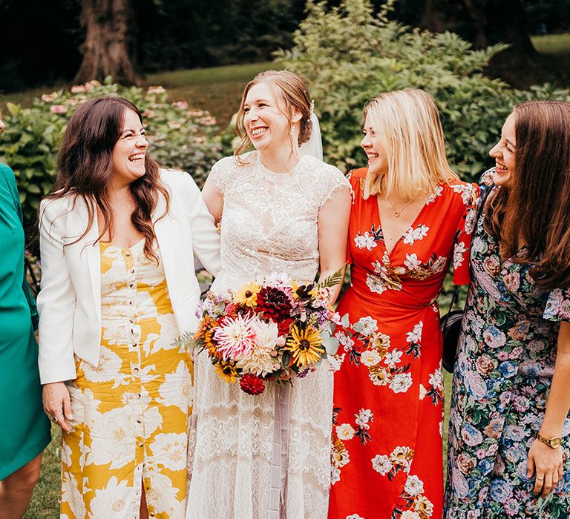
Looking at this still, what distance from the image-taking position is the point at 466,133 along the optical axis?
24.9 feet

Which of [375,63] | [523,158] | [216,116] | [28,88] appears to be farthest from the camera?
[28,88]

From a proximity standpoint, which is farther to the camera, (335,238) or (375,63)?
(375,63)

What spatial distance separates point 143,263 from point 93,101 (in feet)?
2.53

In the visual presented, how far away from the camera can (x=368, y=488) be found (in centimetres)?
339

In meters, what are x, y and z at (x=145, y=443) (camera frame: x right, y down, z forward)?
(-0.65, 0.86, 3.18)

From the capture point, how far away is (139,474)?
3.18m

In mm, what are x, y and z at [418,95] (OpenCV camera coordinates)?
(628, -775, 3225)

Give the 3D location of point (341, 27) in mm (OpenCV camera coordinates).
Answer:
(704, -2925, 8602)

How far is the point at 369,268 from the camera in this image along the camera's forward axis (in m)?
3.31

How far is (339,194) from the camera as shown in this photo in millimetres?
3350

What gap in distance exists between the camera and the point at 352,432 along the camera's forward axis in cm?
339

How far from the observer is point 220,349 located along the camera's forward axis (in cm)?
280

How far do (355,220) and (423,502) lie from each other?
4.58ft

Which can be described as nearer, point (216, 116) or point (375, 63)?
point (375, 63)

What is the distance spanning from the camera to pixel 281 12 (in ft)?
81.8

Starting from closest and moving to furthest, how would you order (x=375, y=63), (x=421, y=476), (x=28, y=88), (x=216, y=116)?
1. (x=421, y=476)
2. (x=375, y=63)
3. (x=216, y=116)
4. (x=28, y=88)

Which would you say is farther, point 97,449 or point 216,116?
point 216,116

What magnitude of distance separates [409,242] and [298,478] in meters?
1.26

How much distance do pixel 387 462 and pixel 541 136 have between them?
1682 mm

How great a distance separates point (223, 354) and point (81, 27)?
2206 cm

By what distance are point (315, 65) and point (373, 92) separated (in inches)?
47.0

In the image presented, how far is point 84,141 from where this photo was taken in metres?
3.07
